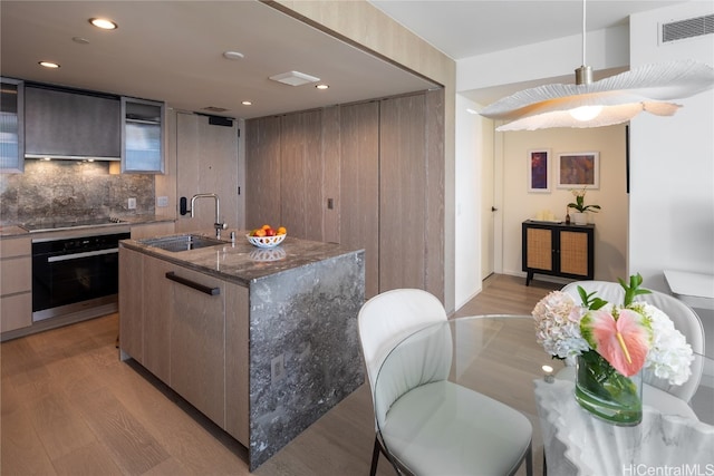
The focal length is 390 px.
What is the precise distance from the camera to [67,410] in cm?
236

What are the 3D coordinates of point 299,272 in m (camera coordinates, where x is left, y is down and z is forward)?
(0.31, 0.19, 2.12)

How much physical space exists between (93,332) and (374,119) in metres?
3.51

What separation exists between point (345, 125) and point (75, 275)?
10.5 ft

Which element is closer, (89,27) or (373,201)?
(89,27)

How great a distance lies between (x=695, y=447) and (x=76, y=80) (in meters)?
4.74

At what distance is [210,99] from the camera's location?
4406mm

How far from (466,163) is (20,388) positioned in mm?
4310

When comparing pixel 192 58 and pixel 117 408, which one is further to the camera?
pixel 192 58

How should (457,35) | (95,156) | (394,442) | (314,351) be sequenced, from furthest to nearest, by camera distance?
(95,156), (457,35), (314,351), (394,442)

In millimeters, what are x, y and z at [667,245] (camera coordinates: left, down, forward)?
(-2296, 58, 2859)

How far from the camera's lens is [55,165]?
4.00m

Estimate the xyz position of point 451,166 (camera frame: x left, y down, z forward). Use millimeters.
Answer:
(-963, -729, 3951)

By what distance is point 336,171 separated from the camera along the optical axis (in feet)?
15.6

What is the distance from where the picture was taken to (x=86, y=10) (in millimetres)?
2129

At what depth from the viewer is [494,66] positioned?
3.73 m

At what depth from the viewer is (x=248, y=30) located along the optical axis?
239cm

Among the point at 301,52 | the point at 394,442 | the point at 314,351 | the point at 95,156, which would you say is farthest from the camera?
the point at 95,156

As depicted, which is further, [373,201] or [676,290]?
[373,201]

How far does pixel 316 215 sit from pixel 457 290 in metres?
2.00

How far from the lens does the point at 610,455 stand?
1.10 metres

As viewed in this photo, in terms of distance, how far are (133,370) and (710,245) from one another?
13.9 ft

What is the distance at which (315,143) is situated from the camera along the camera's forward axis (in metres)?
4.95
